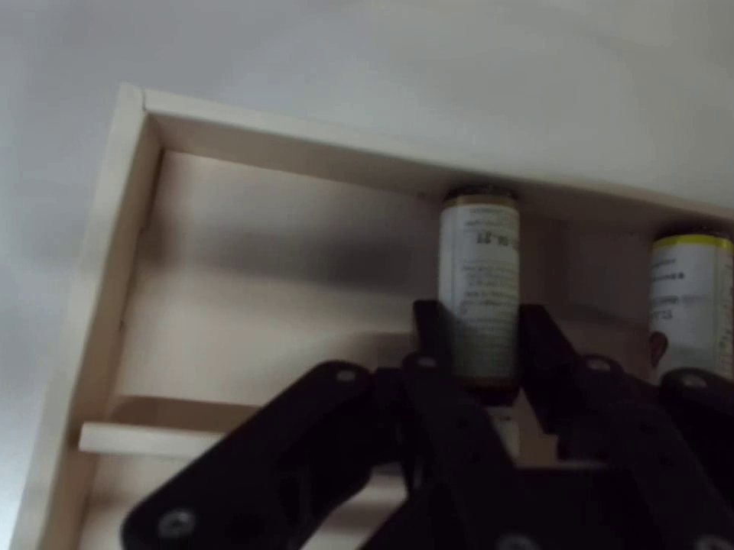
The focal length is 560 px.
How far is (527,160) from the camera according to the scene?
0.659 ft

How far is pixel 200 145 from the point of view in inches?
6.58

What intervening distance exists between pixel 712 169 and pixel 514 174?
0.106 m

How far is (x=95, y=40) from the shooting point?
0.178 metres

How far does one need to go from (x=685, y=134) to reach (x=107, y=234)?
0.690ft

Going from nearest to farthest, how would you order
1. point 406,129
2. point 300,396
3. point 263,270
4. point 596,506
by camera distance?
point 596,506, point 300,396, point 263,270, point 406,129

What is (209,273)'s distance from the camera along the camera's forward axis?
0.168 m

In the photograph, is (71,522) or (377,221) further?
(377,221)

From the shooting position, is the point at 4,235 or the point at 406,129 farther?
the point at 406,129

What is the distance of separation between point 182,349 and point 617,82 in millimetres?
187

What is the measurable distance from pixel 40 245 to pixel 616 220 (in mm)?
180

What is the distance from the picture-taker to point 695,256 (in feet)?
0.565

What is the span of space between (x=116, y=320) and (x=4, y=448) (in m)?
0.042

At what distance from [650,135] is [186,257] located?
176 mm

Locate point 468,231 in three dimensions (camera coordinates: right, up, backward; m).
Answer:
(0.030, 0.013, -0.164)

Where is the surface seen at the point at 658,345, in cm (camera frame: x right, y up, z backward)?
(9.0, -2.2, -17.1)

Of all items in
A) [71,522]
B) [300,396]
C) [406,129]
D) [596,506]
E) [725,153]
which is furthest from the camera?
[725,153]

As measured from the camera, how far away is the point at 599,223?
0.626 feet

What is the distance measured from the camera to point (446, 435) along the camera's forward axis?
94mm

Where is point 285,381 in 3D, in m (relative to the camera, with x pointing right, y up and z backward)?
(-0.024, -0.031, -0.165)

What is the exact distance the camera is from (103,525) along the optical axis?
14.9 centimetres

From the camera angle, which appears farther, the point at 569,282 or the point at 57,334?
the point at 569,282

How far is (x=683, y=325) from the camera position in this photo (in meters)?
0.169
